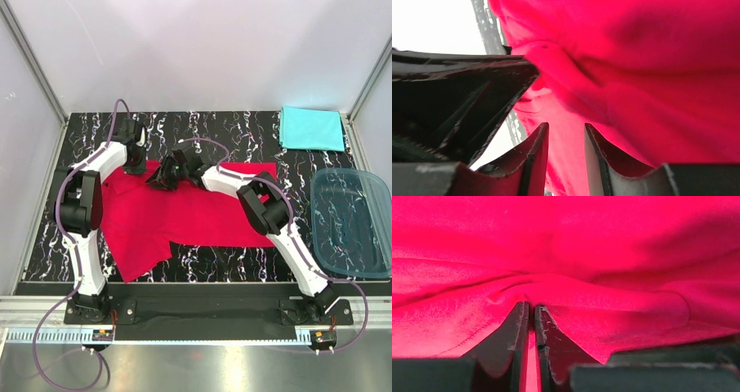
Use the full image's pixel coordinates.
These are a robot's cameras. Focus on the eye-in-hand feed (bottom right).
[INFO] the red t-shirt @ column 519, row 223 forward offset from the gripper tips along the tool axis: 3 cm
